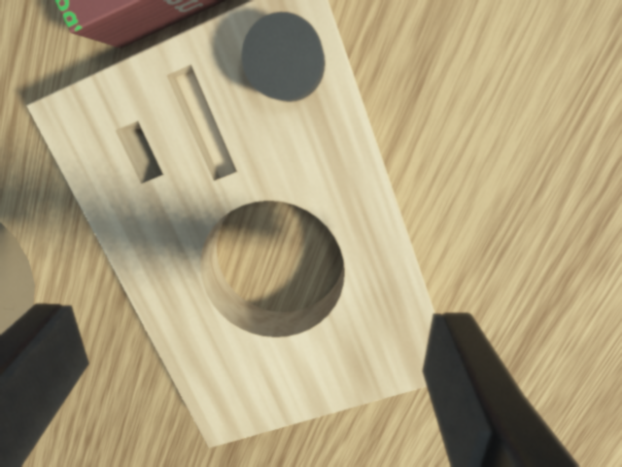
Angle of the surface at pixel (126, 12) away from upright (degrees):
1 deg
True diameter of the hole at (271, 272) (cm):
4.8 cm
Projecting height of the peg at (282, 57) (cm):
1.4 cm
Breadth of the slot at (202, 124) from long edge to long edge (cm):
0.8 cm
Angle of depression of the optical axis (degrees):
74 deg
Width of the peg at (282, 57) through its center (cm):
2.1 cm
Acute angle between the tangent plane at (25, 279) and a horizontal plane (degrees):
90 deg
